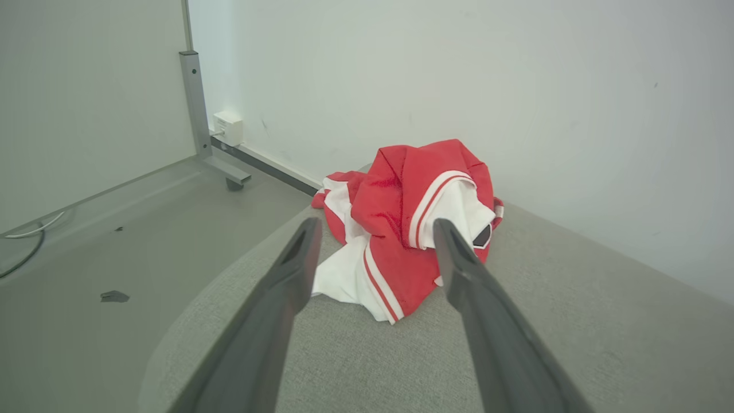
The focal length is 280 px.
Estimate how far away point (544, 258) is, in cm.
37.0
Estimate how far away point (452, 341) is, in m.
0.258
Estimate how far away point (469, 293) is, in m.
0.074
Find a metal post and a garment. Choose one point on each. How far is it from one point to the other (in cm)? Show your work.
Metal post: at (195, 103), depth ≈ 73.7 cm
Garment: at (402, 195), depth ≈ 31.2 cm
Gap across the image ≈ 57.9 cm
Depth gap = 73.7 − 31.2 = 42.5 cm
Distance = √(gap across the image² + depth gap²) = √(57.9² + 42.5²) = 71.8 cm
